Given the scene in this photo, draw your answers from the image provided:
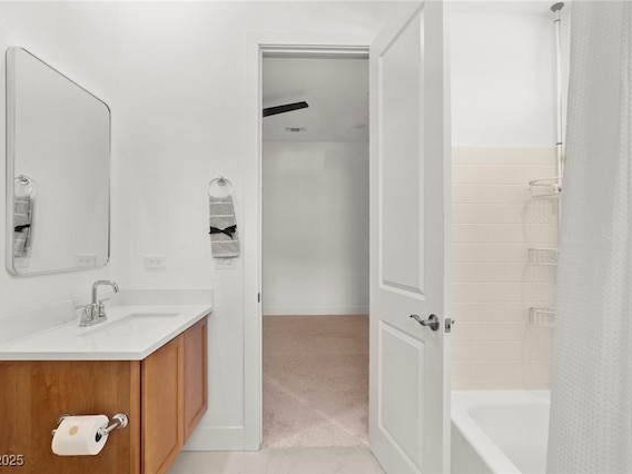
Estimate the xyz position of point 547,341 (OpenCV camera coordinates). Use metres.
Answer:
(1.28, 0.57, 2.19)

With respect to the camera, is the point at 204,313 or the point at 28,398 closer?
the point at 28,398

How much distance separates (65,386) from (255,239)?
1.19 m

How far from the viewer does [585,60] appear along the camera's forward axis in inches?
26.0

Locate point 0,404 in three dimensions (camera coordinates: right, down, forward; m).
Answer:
(-1.08, 0.58, 1.37)

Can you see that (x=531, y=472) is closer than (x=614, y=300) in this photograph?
No

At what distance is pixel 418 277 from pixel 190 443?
1.65 metres

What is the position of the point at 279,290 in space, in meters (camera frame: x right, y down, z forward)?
(-0.57, 0.85, 6.28)

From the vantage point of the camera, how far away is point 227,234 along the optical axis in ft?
7.51

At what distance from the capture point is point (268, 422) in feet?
8.51

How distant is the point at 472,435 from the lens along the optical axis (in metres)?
1.68

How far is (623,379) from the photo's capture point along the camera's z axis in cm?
57

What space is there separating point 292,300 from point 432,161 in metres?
4.96

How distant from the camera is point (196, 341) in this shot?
2.11 metres

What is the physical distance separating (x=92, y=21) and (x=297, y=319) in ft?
14.9

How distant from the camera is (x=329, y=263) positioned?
634 centimetres

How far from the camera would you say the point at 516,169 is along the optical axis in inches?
85.7

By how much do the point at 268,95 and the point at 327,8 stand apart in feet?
6.11

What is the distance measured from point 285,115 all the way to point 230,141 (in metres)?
2.85

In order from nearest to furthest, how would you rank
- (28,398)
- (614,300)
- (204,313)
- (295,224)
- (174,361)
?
(614,300), (28,398), (174,361), (204,313), (295,224)

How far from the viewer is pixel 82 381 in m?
1.36

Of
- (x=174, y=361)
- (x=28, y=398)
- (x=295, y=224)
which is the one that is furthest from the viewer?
(x=295, y=224)

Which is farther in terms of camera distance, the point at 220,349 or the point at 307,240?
the point at 307,240
